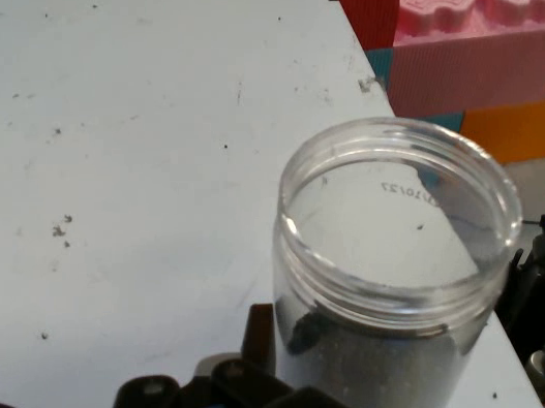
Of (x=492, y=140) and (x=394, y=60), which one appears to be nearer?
(x=394, y=60)

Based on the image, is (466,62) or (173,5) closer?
(173,5)

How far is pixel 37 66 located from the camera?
49.3 cm

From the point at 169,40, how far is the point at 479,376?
0.353 m

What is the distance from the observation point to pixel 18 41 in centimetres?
51.5

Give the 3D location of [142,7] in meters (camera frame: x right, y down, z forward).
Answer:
(-0.112, -0.169, 0.548)

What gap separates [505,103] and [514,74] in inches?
2.62

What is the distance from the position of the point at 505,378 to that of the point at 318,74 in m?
0.268

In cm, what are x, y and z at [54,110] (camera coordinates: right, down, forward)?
(-15.6, -6.8, 45.9)

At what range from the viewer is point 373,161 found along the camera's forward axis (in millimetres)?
178

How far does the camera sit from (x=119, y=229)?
1.259ft

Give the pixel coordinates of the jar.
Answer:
(393, 277)

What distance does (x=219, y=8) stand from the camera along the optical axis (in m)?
0.546

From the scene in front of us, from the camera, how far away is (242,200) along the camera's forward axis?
0.398 metres

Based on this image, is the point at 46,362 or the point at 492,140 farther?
the point at 492,140

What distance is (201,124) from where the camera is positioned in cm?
44.7

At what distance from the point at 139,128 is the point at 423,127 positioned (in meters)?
0.304

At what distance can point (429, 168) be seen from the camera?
0.582 ft
